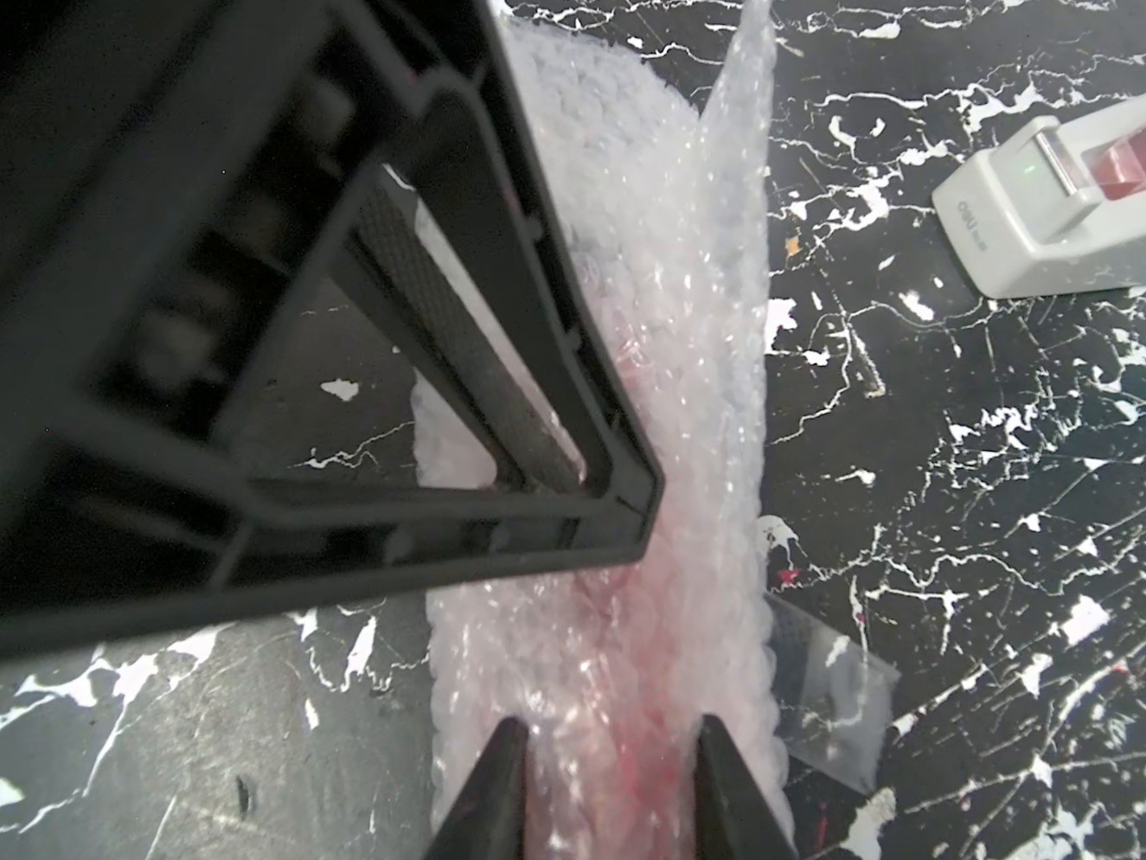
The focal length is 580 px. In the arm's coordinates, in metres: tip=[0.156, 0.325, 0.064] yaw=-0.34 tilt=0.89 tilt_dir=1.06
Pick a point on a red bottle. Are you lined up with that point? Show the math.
Red bottle: pixel (636, 789)
Going straight down, the gripper lands at: (611, 745)
Offset right in the picture: about 0.004 m
Offset up in the picture: about -0.006 m
Picture right, in the arm's axes = (cos(yaw), sin(yaw)) = (cos(-0.34), sin(-0.34)) = (0.943, -0.333)
Picture up, in the arm's axes = (-sin(yaw), cos(yaw)) = (0.333, 0.943)
Move = offset right * picture right + offset up * picture up = 0.004 * (0.943, -0.333) + (-0.006) * (0.333, 0.943) = (0.002, -0.007) m
New position = tip + move = (0.156, 0.325) + (0.002, -0.007) = (0.158, 0.318) m
Distance to move = sqrt(0.002^2 + (-0.007)^2) = 0.007 m
Lined up (within 0.02 m)? 0.007 < 0.02, so yes
